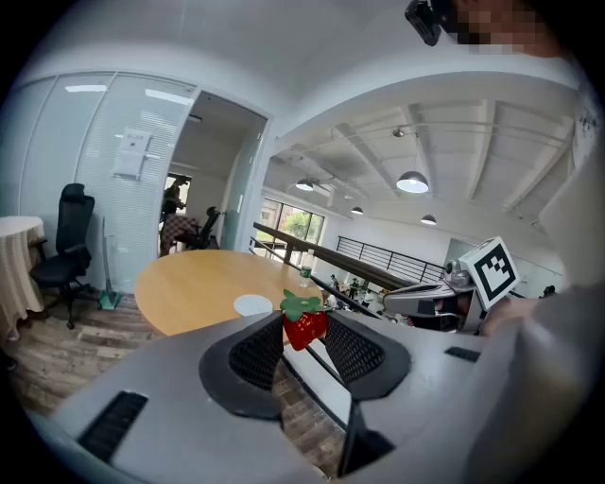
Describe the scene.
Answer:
A gripper holds a red strawberry with a green top near a rounded wooden table in a bright indoor space. On the left are a dark office chair and a glass partition beside an open door. On the right, lamps hang from a white ceiling beyond a railing.
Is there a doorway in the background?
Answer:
Yes, there is an open doorway in the wall on the left side of the scene.
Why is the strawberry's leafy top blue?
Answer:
The strawberry's leafy top is actually green, not blue.
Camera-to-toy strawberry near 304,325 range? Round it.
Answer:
~0.1 m
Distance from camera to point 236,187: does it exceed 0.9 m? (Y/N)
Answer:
Y
